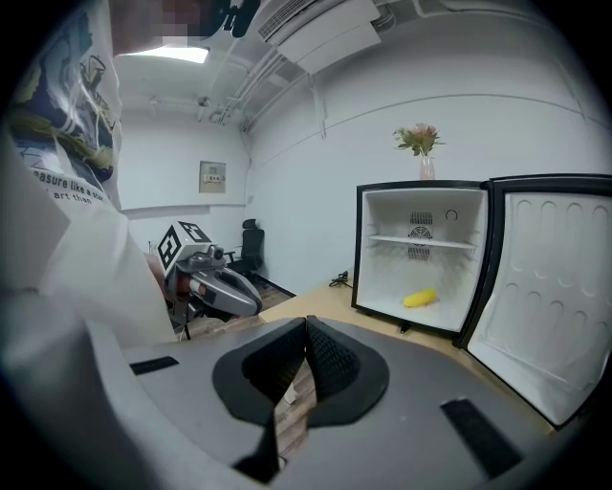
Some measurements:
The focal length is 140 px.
Q1. For this image, is pixel (419, 279) less than 0.83 metres away from the camera? Write 1 for yes and 0 for no.
A1. 1

Q2. what depth is pixel (296, 135) at
Tell me briefly.
A2. Roughly 1.55 metres from the viewpoint.

Q3. Depth to pixel (310, 268), please. Tell me briefly.
A3. Pixel (310, 268) sits about 1.69 metres away.

